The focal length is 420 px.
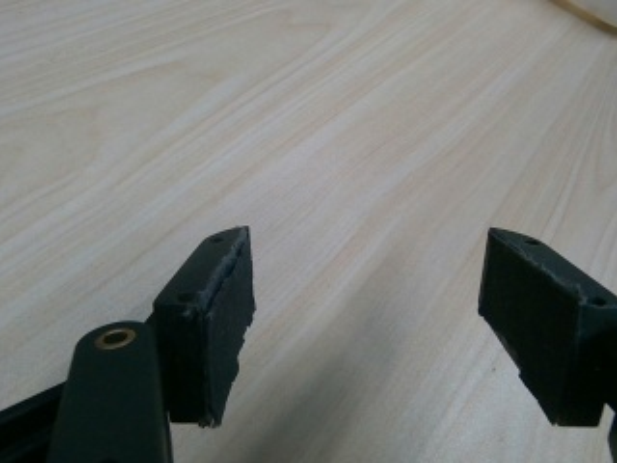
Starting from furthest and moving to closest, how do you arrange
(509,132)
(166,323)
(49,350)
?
(509,132) > (49,350) > (166,323)

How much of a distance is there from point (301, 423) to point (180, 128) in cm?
12.1

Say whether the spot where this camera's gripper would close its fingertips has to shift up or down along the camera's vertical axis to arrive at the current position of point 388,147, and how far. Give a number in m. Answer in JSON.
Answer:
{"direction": "up", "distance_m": 0.046}

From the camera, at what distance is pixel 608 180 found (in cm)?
20.8

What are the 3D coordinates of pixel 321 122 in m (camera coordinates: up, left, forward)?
(0.049, -0.006, 0.190)

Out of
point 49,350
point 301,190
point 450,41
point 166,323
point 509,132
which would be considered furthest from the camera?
point 450,41

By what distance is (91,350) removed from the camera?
6.3 cm

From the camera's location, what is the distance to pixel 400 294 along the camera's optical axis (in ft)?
0.494

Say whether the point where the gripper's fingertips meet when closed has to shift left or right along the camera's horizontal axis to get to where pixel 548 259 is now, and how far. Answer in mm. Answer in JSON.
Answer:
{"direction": "right", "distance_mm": 32}

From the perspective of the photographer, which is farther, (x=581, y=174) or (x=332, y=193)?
(x=581, y=174)

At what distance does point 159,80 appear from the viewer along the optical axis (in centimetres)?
18.5

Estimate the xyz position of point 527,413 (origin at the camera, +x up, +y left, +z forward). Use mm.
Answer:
(-61, -73, 134)

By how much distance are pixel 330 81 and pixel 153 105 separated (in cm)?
8.4

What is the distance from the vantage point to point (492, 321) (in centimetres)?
9.6

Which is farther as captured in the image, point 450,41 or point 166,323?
point 450,41

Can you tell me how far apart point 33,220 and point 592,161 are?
25.5cm

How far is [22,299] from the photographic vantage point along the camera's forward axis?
0.127 m

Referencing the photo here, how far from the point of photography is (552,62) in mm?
262

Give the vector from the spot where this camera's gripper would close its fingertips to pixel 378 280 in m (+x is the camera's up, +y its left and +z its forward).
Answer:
(-0.010, -0.010, 0.039)

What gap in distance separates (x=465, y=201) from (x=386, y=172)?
37 millimetres

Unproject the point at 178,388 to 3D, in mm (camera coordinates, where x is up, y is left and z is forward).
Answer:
(-26, 21, 69)

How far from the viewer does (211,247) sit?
0.089 metres

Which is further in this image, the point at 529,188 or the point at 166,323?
the point at 529,188

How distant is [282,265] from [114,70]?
115 mm

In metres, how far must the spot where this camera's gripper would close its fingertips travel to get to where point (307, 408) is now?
0.049

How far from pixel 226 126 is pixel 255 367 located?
101mm

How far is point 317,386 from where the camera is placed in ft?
0.420
